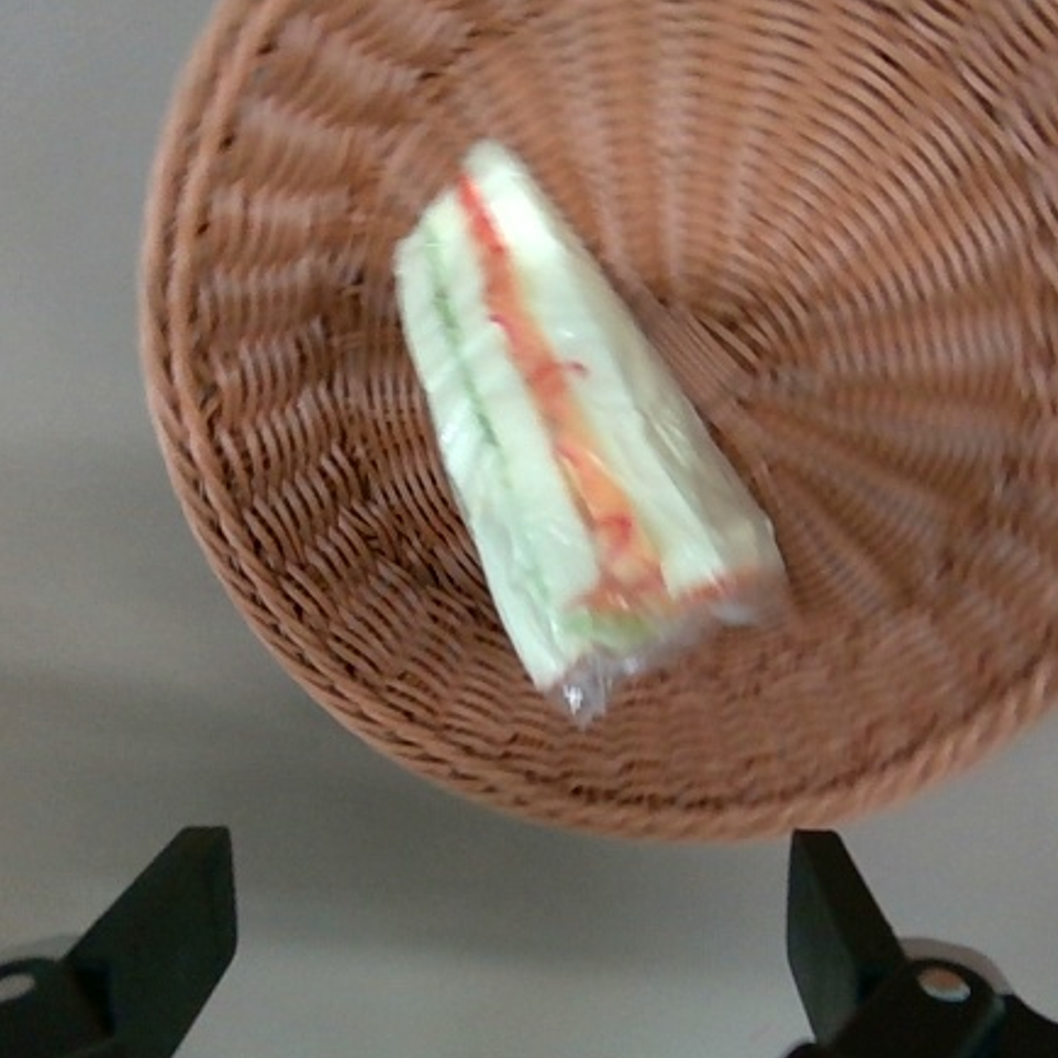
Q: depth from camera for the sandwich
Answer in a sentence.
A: Looking through the camera, the sandwich is about 20.5cm away.
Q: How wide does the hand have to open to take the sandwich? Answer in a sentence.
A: Side to side, the width of the sandwich is about 5.8cm.
